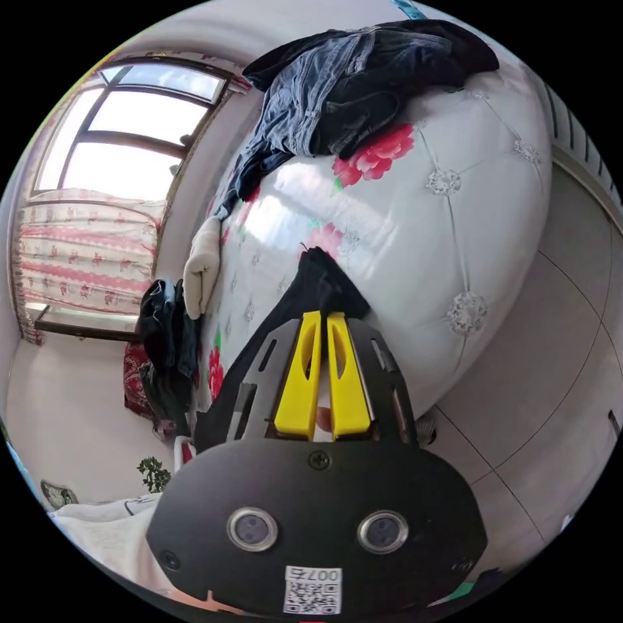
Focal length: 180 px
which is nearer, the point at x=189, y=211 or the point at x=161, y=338 the point at x=161, y=338
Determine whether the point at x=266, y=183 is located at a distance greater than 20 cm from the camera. yes
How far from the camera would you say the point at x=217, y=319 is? 53.6 cm
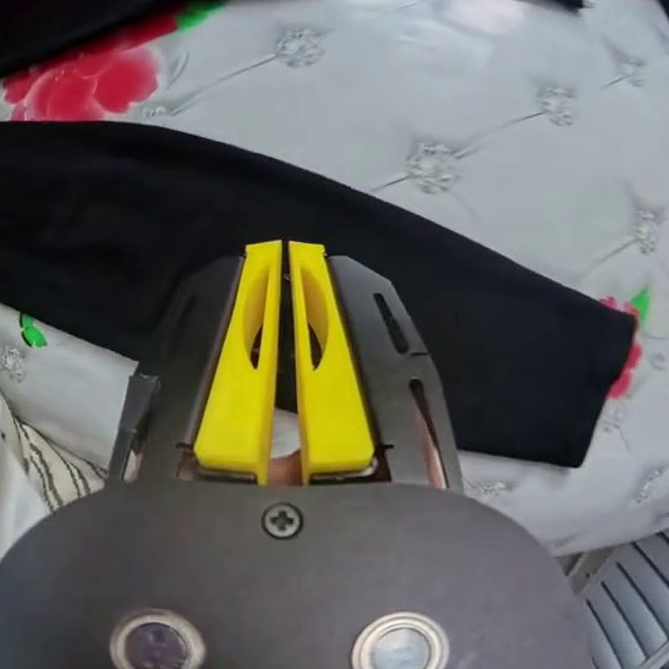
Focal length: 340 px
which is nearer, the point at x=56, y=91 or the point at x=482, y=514 the point at x=482, y=514
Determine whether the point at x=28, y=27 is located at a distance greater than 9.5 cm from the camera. yes
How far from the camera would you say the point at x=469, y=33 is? 17.8 cm
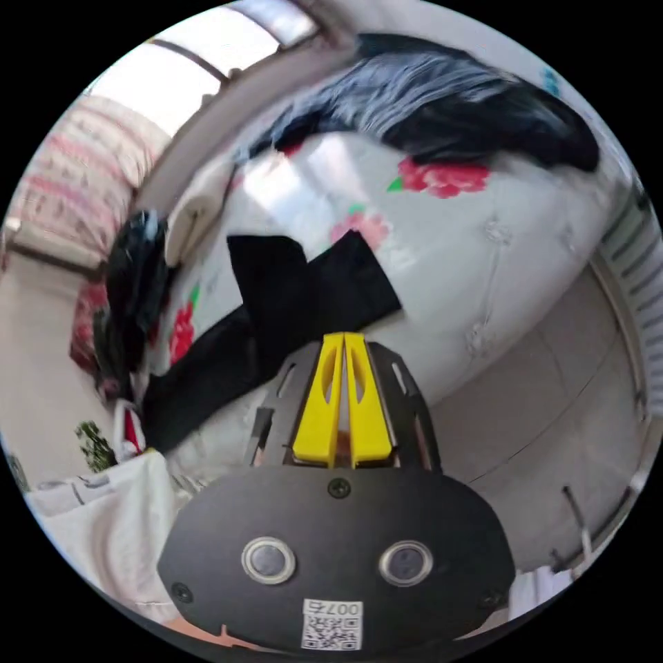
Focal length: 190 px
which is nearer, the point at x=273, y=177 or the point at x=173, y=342 the point at x=273, y=177
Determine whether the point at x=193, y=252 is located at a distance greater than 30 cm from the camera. yes
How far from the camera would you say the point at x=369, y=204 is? 23.0 cm
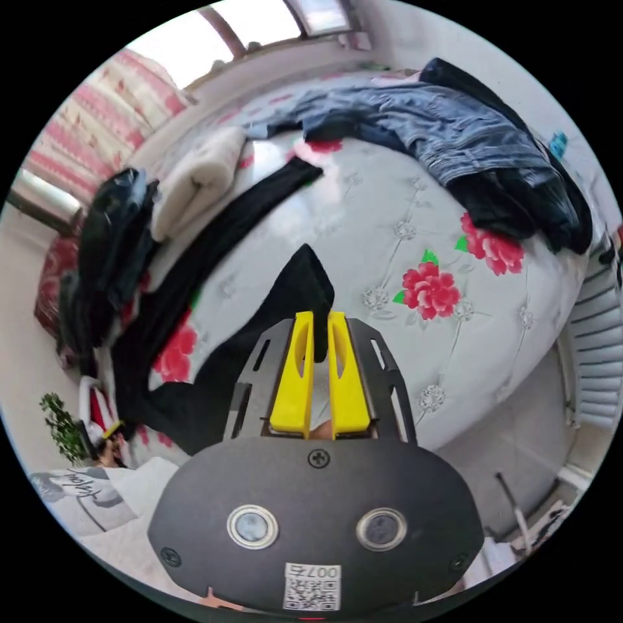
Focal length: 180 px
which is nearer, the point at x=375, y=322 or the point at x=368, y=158 the point at x=375, y=322
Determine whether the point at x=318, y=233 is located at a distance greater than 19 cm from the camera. yes
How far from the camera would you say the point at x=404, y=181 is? 25.5 cm
